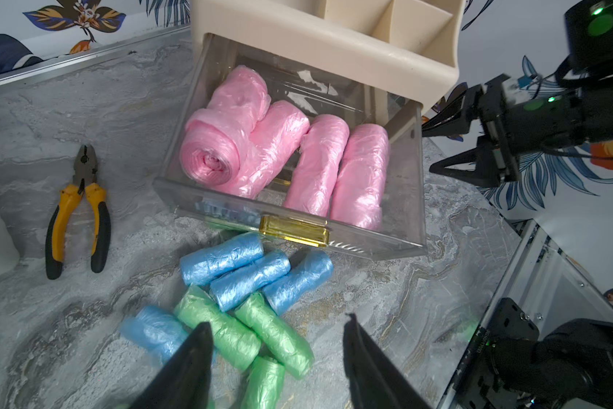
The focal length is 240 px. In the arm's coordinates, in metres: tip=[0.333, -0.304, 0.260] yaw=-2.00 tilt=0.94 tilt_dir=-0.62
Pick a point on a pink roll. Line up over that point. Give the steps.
Pink roll: at (325, 139)
Spot straight below the gripper: (233, 327)
Offset right in the image ≈ 0.052 m
Offset up in the image ≈ 0.134 m
Image right, in the arm's axes = (cos(yaw), sin(yaw)) = (cos(-2.00), sin(-2.00)) = (-0.416, -0.909)
Image up, in the arm's axes = (-sin(yaw), cos(yaw)) = (0.909, -0.416)
Move = offset right × image right + offset up × image up = 0.052 × (-0.416, -0.909) + 0.134 × (0.909, -0.416) = (0.100, -0.103) m
Goal = tip + move = (0.333, -0.304) + (0.100, -0.103) = (0.433, -0.407) m
Length of the move = √(0.100² + (-0.103)²) = 0.144 m
Lined up before moving (within 0.02 m)? 0.144 ≥ 0.02, so no
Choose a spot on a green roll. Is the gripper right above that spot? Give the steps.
Green roll: at (286, 344)
Spot straight below the gripper: (233, 327)
Offset right in the image ≈ 0.063 m
Offset up in the image ≈ -0.018 m
Image right, in the arm's axes = (cos(yaw), sin(yaw)) = (cos(-2.00), sin(-2.00)) = (-0.416, -0.909)
Image up, in the arm's axes = (-sin(yaw), cos(yaw)) = (0.909, -0.416)
Move = offset right × image right + offset up × image up = 0.063 × (-0.416, -0.909) + (-0.018) × (0.909, -0.416) = (-0.043, -0.050) m
Goal = tip + move = (0.333, -0.304) + (-0.043, -0.050) = (0.290, -0.354) m
Length of the move = √((-0.043)² + (-0.050)²) = 0.066 m
Lined up (within 0.02 m)? 0.066 ≥ 0.02, so no
